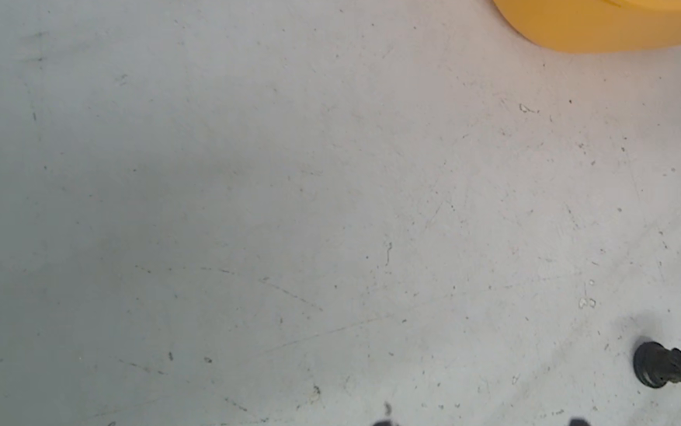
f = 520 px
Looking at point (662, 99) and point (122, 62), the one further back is point (662, 99).
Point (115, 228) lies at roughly 0.186 m from the camera.
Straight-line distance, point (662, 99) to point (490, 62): 0.100 m.
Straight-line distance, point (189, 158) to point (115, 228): 0.029 m.
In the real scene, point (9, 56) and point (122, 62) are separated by 0.030 m, point to point.
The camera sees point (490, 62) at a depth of 0.221 m.
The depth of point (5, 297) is 0.178 m.
